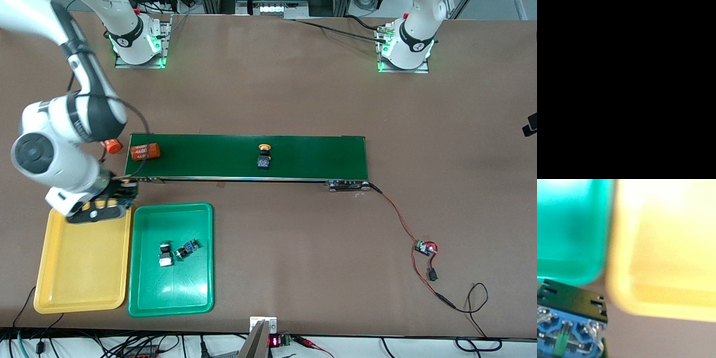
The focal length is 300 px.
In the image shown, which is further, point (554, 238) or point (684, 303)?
point (684, 303)

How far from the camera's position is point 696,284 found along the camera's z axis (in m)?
0.351

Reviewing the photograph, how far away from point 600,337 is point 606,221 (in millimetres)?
179

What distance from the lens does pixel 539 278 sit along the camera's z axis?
29.9 cm

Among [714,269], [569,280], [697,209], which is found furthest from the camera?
[714,269]

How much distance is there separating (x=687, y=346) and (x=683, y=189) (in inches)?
7.22

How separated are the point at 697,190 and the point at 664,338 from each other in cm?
17.2

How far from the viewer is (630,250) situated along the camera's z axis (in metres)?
0.319

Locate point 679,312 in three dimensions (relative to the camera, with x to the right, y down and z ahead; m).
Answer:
(0.054, 0.046, 0.330)

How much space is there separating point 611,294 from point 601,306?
0.626 feet

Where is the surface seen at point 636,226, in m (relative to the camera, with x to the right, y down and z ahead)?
(0.010, -0.046, 0.322)

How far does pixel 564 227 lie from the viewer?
1.023 feet

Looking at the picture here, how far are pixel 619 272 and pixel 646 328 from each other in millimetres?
88

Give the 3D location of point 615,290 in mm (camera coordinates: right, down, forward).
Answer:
(-12, 22, 311)

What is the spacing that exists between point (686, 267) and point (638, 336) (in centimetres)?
9.7

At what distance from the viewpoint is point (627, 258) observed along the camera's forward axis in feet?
1.028

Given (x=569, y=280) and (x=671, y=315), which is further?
(x=671, y=315)

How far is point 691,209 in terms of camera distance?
0.326m

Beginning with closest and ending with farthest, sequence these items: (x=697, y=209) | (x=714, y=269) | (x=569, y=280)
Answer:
1. (x=569, y=280)
2. (x=697, y=209)
3. (x=714, y=269)

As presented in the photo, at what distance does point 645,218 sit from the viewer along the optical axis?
321mm

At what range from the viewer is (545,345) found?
12.8 cm

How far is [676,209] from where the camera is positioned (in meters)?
0.324

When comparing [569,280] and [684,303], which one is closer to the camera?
[569,280]
